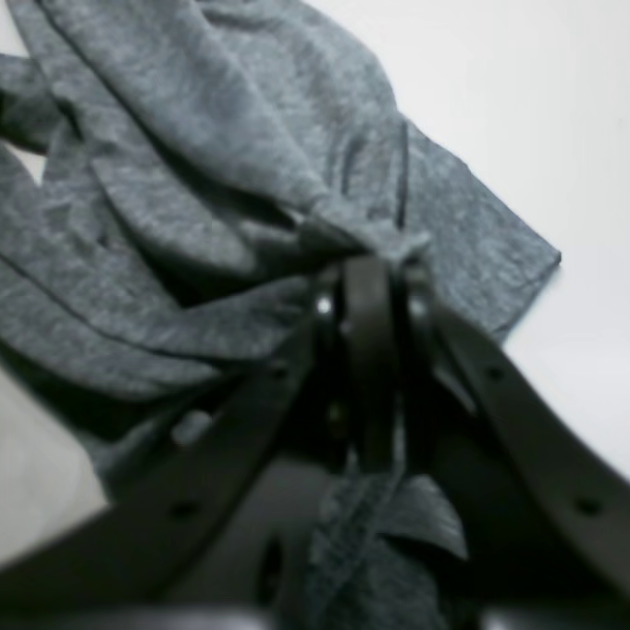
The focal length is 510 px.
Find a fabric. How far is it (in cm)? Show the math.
Pixel: (178, 80)
Edges: (8, 366), (360, 45)
Size in the image = √((360 − 8)² + (366 − 45)²) = 476 px
Real size ≈ 20.2 cm
Distance = focal length × real size ÷ size in the image = 510 × 20.2 ÷ 476 = 21.6 cm
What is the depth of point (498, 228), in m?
0.248
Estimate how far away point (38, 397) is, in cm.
18.3
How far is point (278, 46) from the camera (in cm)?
23.9
